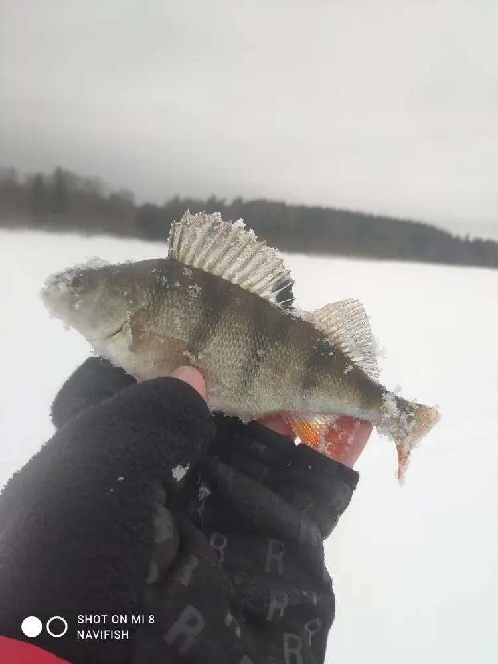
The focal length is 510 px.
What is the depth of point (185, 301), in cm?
27.0
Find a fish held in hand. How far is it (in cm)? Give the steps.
Location: (238, 334)
Edges: (57, 273), (437, 419)
Size in pixels = sqrt((437 - 57)**2 + (419 - 273)**2) = 407 px
Physical size ~ 22.0 cm
Depth = focal length * physical size / size in pixels = 510 * 22.0 / 407 = 27.6 cm
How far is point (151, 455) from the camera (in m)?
0.204
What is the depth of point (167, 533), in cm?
19.4
